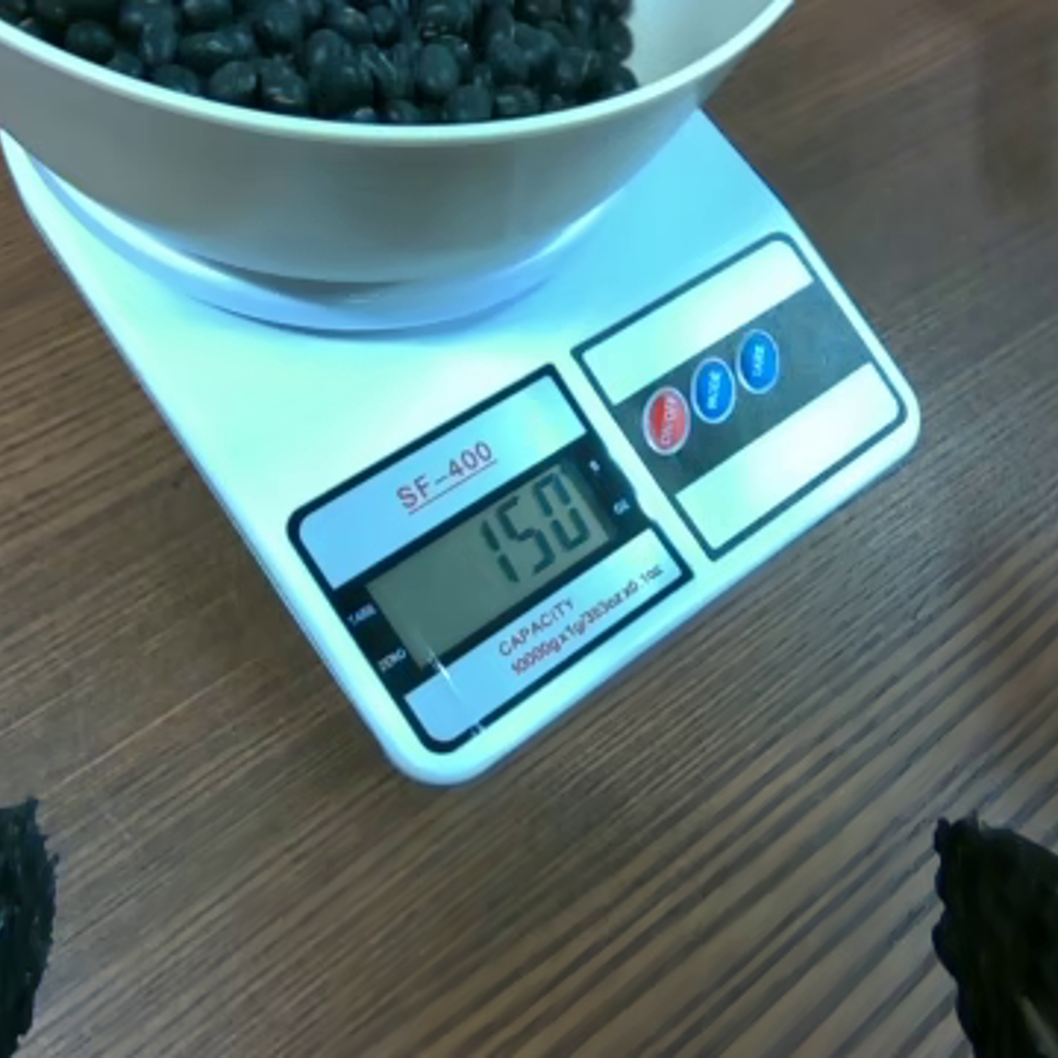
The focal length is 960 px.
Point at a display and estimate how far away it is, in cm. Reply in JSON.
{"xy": [504, 553], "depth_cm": 19.7}
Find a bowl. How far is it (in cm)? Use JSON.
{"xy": [315, 201], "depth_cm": 13.7}
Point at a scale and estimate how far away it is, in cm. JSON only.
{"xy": [518, 451], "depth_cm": 20.2}
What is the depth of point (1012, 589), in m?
0.243
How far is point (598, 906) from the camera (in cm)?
19.8
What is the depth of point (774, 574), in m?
0.230
